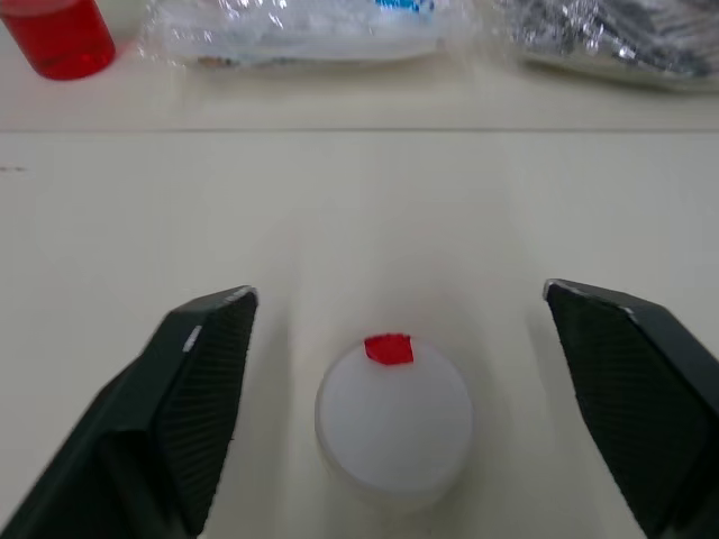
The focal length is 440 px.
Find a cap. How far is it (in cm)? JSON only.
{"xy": [393, 418], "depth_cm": 9.5}
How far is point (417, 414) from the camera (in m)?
0.095
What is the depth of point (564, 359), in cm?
10.9
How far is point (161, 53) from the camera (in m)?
0.168
